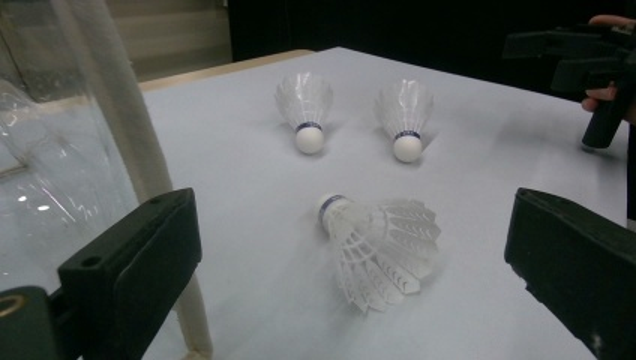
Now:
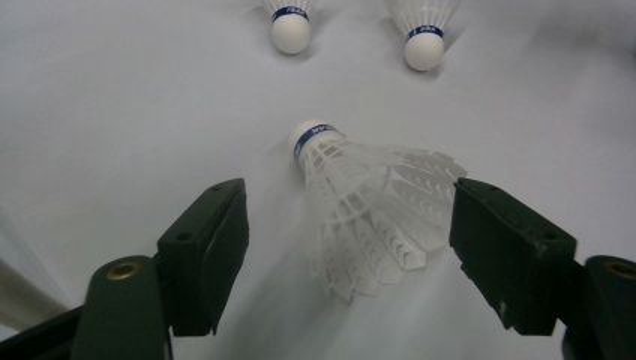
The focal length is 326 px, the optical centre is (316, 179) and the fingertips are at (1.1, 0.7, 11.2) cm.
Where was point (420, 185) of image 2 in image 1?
[409, 230]
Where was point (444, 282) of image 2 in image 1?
[436, 303]
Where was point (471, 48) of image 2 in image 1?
[445, 146]
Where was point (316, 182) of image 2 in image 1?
[336, 232]
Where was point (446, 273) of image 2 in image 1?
[437, 296]
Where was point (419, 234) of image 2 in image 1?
[412, 267]
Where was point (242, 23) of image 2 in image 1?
[272, 134]
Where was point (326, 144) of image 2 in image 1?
[341, 206]
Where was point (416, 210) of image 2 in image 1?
[408, 250]
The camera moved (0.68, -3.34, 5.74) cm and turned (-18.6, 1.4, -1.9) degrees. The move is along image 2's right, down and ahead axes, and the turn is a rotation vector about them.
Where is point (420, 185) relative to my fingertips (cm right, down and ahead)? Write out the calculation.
Match in image 1: (409, 230)
Lens distortion: small
Without the rotation = (409, 230) rotated by (18.6, -1.4, 1.9) degrees = (400, 126)
Disparity in y = 126 - 185 = -59 px
Pixels from centre = 126 - 179 = -53 px
Depth = (focal length * move down - pixels from centre * move ahead) / disparity = (326 * (-3.34) - (-53) * 5.74) / (-59) = (-1088.84 - (-304.22)) / (-59) = -784.62 / (-59) = 13.3 cm
Right of the camera = (x - centre x) * depth / focal length = (420 - 316) * 13.3 / 326 = 4.2 cm
Down from the camera = (y - centre y) * depth / focal length = (185 - 179) * 13.3 / 326 = 0.2 cm
From the fingertips = (right, down, depth) - fingertips = (4.2, 0.2, 13.3) - (1.1, 0.7, 11.2) = (3.1, -0.5, 2.1) cm
Between the fingers? no
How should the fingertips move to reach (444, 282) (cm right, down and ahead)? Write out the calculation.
Match in image 1: (436, 303)
Lens distortion: small
Without the rotation = (436, 303) rotated by (18.6, -1.4, 1.9) degrees = (417, 195)
Disparity in y = 195 - 282 = -87 px
Pixels from centre = 195 - 179 = 16 px
Depth = (focal length * move down - pixels from centre * move ahead) / disparity = (326 * (-3.34) - 16 * 5.74) / (-87) = (-1088.84 - 91.84) / (-87) = -1180.68 / (-87) = 13.6 cm
Right of the camera = (x - centre x) * depth / focal length = (444 - 316) * 13.6 / 326 = 5.3 cm
Down from the camera = (y - centre y) * depth / focal length = (282 - 179) * 13.6 / 326 = 4.3 cm
From the fingertips = (right, down, depth) - fingertips = (5.3, 4.3, 13.6) - (1.1, 0.7, 11.2) = (4.2, 3.6, 2.4) cm
Between the fingers? no
